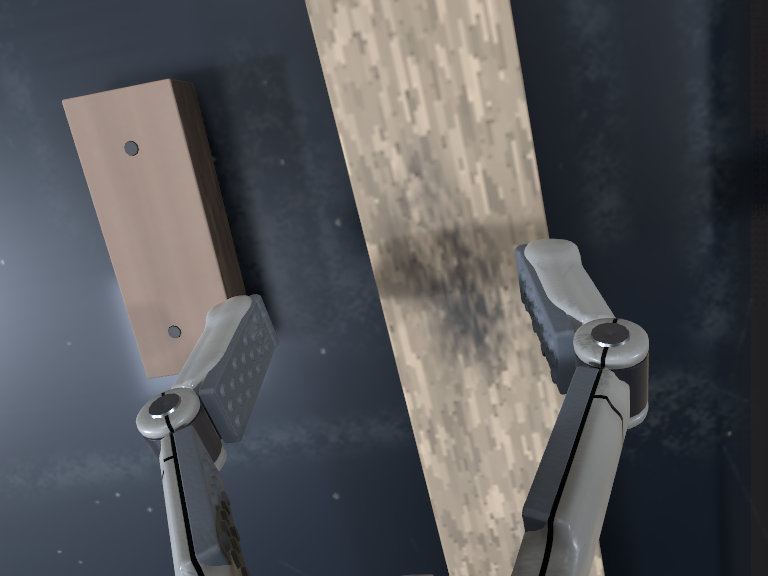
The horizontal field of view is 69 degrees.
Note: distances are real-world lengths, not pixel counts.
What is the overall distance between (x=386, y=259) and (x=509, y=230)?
3.5 centimetres

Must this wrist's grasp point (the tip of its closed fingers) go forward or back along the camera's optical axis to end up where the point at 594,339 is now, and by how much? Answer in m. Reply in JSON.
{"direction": "back", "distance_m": 0.036}

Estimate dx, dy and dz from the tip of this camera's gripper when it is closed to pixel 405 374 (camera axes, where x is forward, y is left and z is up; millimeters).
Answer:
(38, -5, -19)

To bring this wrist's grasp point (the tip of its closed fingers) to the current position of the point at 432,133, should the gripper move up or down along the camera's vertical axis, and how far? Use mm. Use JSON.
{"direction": "up", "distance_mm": 48}

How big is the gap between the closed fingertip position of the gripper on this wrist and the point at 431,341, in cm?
3.8

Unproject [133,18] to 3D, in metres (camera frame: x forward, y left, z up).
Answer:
(0.173, 0.077, 0.083)

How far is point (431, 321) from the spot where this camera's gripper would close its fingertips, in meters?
0.035

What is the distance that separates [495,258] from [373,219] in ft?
0.117

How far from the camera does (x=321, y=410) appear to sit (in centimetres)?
20.6

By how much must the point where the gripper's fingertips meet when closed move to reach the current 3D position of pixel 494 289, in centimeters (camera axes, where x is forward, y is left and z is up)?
(2.9, -3.0, 0.7)

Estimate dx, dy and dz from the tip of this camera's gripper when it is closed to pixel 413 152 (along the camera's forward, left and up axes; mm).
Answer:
(20, -7, 44)

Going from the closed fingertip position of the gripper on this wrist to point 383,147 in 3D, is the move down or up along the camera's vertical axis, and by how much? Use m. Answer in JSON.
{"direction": "up", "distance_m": 0.045}

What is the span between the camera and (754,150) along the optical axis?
17.3 cm

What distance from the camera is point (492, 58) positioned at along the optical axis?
0.142 m

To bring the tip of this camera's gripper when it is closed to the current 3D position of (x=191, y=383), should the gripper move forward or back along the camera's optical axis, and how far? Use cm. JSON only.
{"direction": "back", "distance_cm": 1.8}

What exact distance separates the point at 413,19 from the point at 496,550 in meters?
0.162

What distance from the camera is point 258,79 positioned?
17.6 cm

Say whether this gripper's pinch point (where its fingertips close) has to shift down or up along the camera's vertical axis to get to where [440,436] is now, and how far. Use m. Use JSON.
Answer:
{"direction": "down", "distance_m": 0.038}

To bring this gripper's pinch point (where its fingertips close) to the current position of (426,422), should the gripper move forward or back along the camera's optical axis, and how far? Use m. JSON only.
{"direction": "forward", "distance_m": 0.042}

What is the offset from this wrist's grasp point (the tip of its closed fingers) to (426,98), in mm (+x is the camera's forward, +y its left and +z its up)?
(17, -10, 57)
